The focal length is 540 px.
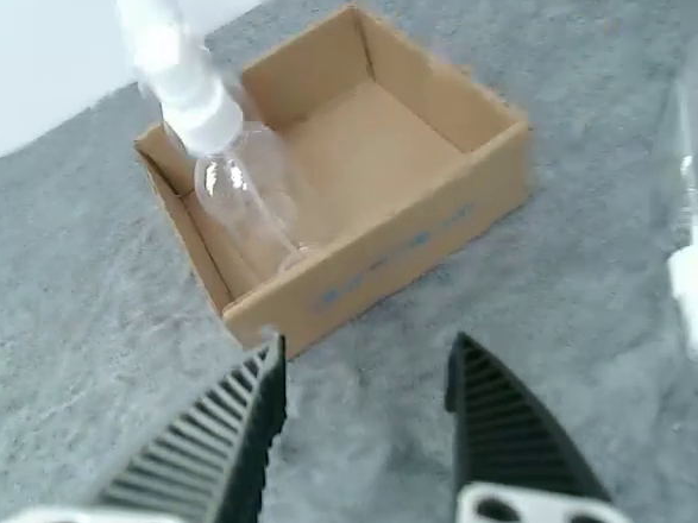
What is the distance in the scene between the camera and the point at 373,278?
0.240 meters

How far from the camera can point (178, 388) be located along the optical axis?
266mm

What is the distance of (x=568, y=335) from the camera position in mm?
227

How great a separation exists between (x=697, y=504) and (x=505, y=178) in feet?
0.455

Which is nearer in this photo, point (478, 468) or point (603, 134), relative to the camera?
point (478, 468)

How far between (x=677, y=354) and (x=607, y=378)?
0.092 feet

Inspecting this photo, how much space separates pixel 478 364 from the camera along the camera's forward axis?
11.4 cm

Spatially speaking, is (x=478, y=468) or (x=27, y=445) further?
(x=27, y=445)

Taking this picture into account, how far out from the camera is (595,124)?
27.5cm

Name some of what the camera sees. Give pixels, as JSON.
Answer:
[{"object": "capped bottle", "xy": [232, 183]}]

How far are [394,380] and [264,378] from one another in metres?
0.128

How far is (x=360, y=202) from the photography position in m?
0.293

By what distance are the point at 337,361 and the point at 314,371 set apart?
0.43 inches

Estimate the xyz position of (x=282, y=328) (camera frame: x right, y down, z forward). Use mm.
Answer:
(-29, 29, 232)

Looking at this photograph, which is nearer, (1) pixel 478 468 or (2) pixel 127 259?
(1) pixel 478 468

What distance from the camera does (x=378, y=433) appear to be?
22.1cm

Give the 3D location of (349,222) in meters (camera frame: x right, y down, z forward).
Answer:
(0.000, -0.021, 0.289)

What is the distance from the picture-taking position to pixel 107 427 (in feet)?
0.870
